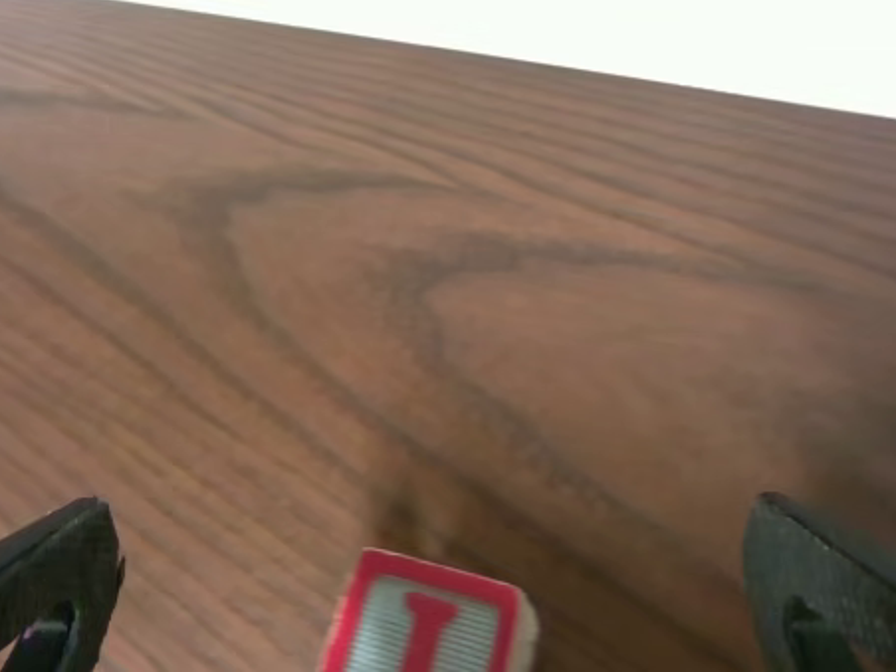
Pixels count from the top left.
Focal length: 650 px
To line up on the block at (433, 619), the camera view shows the gripper should go down.
